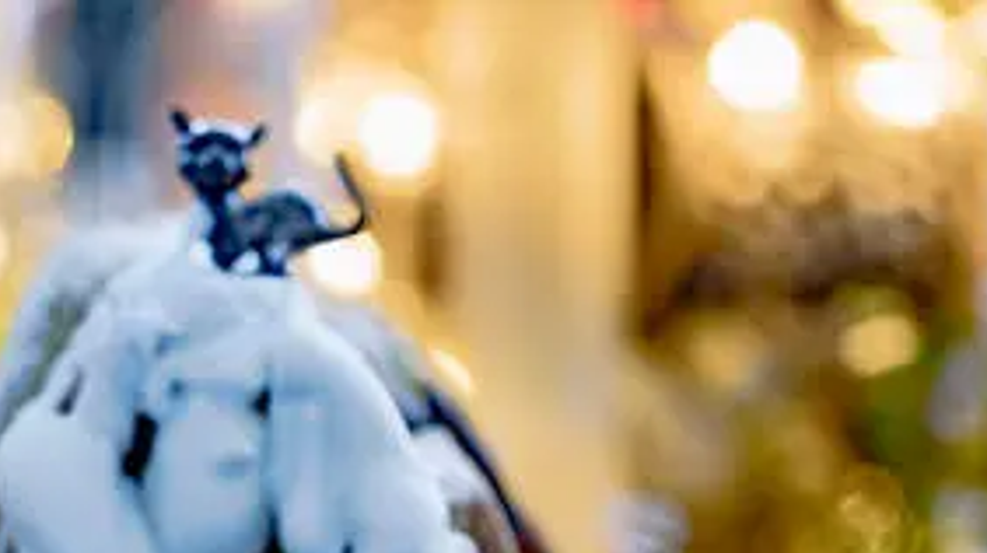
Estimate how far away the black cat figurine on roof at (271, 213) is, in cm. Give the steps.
Edge pixels: (190, 191), (363, 192)
True size: about 2.4 cm
Apparent size = sqrt((363 - 190)^2 + (192 - 191)^2) = 173 px
Focal length: about 6550 px
Depth = focal length * true size / apparent size = 6550 * 2.4 / 173 = 90.9 cm
